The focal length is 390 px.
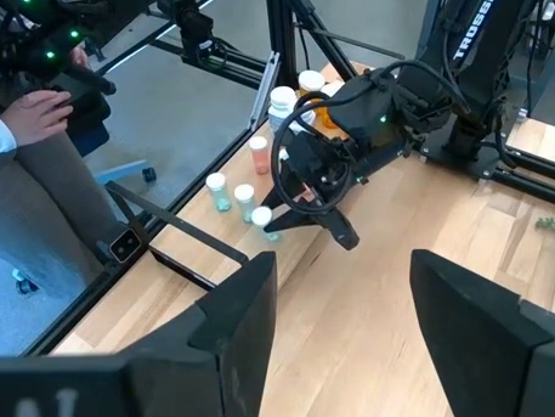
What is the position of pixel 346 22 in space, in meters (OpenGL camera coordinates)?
(0.464, 1.238, -2.548)

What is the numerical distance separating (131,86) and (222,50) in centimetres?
161.1

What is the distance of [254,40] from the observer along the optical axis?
254.7 cm

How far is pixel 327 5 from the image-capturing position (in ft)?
8.888

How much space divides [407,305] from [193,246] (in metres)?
0.312

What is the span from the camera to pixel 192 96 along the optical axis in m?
2.222

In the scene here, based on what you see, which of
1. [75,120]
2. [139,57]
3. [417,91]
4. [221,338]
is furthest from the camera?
[139,57]

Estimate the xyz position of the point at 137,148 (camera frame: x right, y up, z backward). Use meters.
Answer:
(-0.688, 0.297, -1.998)

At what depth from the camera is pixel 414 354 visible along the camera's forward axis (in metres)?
0.491

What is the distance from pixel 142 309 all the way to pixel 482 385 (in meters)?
0.558

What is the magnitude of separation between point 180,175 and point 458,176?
1.435m

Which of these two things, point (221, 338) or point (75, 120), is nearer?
point (221, 338)

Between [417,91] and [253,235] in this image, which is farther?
[253,235]

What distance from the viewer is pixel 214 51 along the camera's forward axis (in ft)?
2.997

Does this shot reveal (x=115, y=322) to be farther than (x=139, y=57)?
No

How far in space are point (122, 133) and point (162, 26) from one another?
1.049 m

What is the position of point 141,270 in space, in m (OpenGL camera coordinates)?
(-0.202, -0.093, -0.605)

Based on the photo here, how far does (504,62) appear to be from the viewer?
19.46 inches

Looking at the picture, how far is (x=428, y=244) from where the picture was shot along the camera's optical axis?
1.911ft

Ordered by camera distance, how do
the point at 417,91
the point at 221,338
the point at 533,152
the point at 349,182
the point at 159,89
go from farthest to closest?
the point at 159,89 → the point at 533,152 → the point at 349,182 → the point at 417,91 → the point at 221,338

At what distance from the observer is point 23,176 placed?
34.02 inches

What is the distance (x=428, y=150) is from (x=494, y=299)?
0.648 metres

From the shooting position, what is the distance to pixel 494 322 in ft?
0.211
